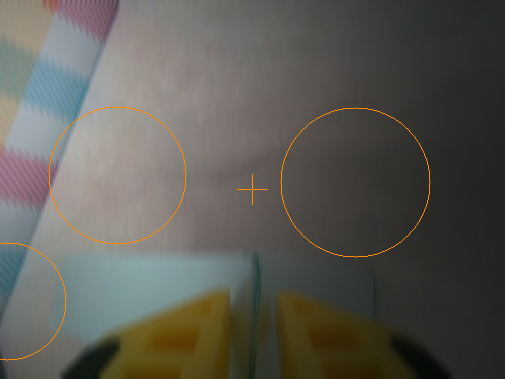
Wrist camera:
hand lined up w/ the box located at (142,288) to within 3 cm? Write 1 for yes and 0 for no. 0
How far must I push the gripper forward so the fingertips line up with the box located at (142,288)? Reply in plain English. The approach depth from the fingertips to the box located at (142,288) is about 3.1 cm.
